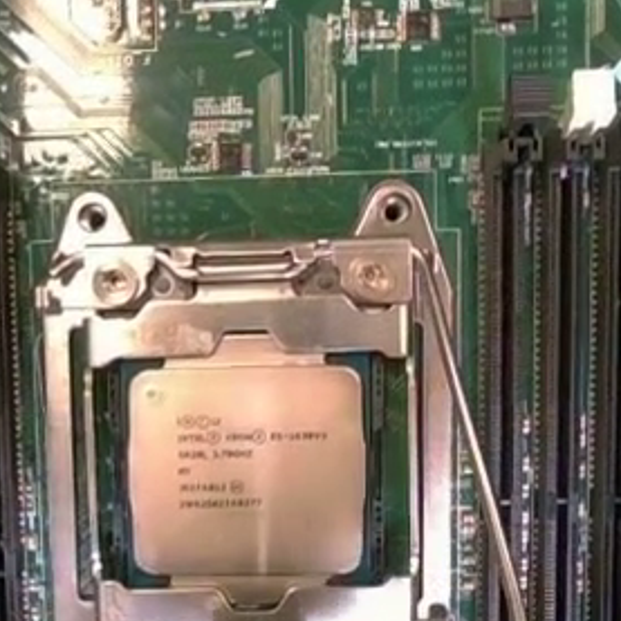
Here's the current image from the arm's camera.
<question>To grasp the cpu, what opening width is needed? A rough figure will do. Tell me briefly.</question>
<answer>Somewhere near 4 cm.</answer>
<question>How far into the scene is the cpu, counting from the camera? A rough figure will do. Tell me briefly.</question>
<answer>That's 16 cm.</answer>
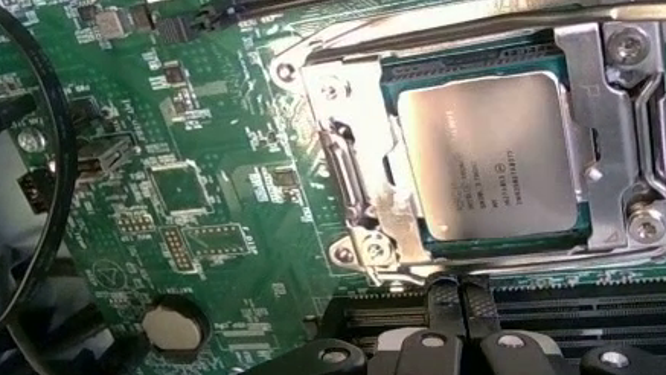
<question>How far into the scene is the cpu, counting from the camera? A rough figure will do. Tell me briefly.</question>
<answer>That's 14 cm.</answer>
